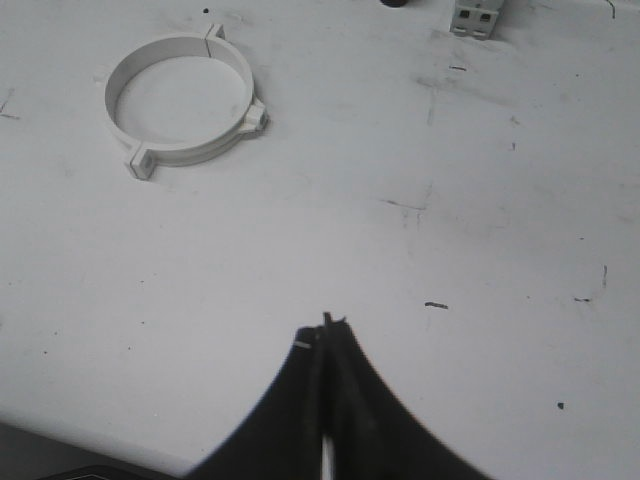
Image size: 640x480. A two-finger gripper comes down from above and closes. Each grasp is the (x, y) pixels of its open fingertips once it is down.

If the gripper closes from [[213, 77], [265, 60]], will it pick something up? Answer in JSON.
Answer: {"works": true}

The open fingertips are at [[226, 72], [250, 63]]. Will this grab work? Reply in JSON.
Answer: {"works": true}

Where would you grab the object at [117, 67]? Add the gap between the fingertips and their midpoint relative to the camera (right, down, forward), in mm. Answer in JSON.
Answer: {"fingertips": [[93, 125], [130, 114]], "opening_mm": 30, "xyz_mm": [-165, -87, 400]}

